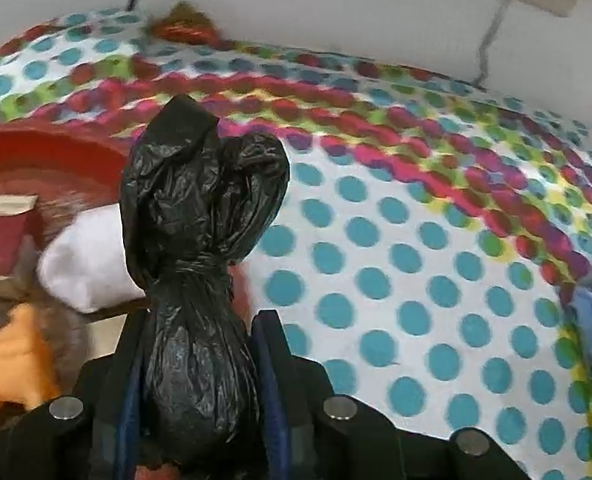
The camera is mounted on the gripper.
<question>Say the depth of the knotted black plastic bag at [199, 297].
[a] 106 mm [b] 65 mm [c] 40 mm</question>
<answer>[a] 106 mm</answer>
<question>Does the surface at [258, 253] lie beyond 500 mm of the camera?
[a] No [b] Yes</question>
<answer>[a] No</answer>
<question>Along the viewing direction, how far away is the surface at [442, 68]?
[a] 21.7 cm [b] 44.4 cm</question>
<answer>[b] 44.4 cm</answer>
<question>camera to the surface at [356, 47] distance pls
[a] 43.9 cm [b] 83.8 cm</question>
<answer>[a] 43.9 cm</answer>
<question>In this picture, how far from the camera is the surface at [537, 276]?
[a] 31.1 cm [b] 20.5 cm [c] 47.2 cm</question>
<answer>[a] 31.1 cm</answer>
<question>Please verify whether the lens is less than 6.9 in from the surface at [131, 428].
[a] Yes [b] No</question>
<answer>[a] Yes</answer>
